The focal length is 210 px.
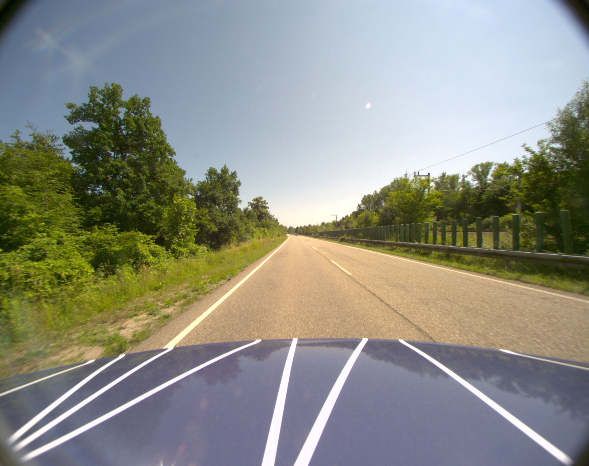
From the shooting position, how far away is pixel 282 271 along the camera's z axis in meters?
9.27

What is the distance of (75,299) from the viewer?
192 inches

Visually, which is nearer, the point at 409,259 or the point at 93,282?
the point at 93,282

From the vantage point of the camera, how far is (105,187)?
21.4 m

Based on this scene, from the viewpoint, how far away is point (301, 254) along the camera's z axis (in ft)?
53.0

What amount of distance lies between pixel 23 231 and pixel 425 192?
22.8 metres

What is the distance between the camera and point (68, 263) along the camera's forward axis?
5506 millimetres

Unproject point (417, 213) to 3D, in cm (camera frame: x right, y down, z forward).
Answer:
(1093, -191, 1849)

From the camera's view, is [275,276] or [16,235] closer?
[16,235]

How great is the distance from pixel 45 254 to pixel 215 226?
34453 mm

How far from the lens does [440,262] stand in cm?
942

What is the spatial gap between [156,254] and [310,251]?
12401 mm

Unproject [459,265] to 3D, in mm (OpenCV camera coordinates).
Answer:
(6780, 1251, 8543)

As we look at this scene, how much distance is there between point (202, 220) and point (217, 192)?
6.28 metres

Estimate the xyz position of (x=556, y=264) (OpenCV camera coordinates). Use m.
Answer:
(6.95, 0.77, 5.52)

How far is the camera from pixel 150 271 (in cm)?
732

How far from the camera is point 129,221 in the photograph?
18.6 meters

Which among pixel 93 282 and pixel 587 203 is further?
pixel 587 203

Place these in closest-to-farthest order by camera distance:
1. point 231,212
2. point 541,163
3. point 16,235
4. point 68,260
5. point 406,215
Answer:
point 16,235
point 68,260
point 541,163
point 406,215
point 231,212

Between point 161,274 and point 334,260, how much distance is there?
27.7ft

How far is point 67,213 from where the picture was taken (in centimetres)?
561

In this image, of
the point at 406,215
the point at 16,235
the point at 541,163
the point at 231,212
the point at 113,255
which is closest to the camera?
the point at 16,235

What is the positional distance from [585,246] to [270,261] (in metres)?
12.9
